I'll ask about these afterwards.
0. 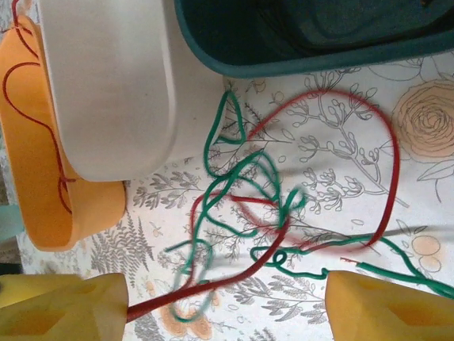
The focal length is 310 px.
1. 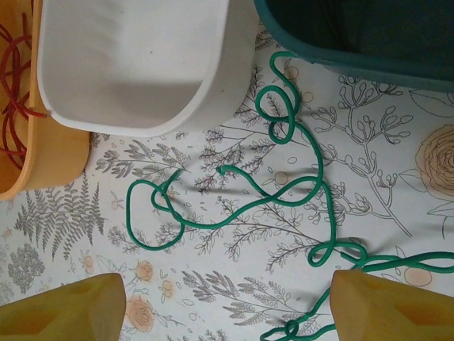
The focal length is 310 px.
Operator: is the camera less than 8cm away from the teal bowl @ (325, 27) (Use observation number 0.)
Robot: no
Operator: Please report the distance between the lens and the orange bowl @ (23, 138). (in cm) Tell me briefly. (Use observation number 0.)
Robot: About 39.7cm from the camera.
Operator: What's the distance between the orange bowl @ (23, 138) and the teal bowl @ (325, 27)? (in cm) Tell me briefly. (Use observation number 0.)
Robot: Around 39.1cm.
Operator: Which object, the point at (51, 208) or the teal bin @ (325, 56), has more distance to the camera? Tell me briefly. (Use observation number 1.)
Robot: The point at (51, 208) sits farther back.
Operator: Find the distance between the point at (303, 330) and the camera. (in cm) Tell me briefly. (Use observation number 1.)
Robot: Its depth is about 19.7cm.
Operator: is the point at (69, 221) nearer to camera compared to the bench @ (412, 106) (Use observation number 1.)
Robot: no
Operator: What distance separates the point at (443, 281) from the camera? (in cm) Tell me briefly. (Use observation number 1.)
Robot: Maybe 16.2cm.
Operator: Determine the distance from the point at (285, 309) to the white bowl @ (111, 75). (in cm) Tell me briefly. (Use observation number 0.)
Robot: roughly 26.9cm
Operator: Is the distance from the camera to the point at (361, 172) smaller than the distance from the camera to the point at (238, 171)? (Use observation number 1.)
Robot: yes
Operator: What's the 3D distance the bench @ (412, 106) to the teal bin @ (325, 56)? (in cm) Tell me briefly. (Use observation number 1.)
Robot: Around 7.6cm.
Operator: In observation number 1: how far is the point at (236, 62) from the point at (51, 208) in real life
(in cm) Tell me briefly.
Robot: It comes to 26.5cm.
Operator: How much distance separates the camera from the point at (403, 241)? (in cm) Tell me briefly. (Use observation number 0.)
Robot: 16.9cm, roughly.
